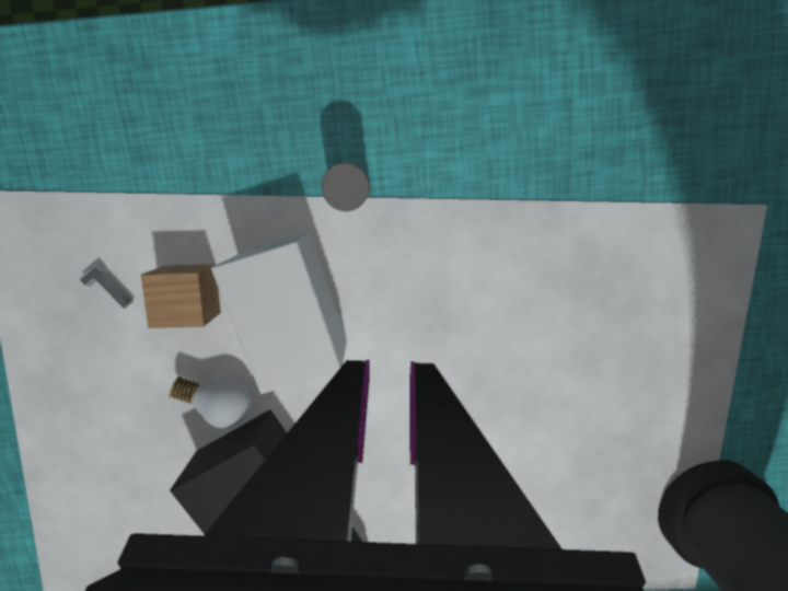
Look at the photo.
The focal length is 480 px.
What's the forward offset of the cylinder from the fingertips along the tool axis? 156 mm
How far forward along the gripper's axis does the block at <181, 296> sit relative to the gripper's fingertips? 143 mm
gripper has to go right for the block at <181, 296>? No
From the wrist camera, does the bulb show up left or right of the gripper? Left
